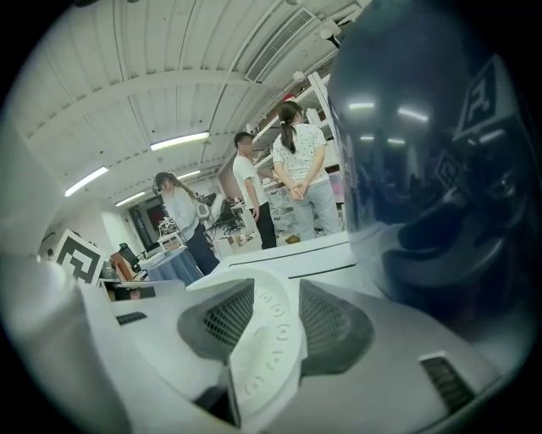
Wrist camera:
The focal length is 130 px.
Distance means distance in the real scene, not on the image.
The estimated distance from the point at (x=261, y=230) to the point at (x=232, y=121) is 2.95 m.
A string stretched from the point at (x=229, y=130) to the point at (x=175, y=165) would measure 2.23 m.
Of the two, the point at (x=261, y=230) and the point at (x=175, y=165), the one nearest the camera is the point at (x=261, y=230).
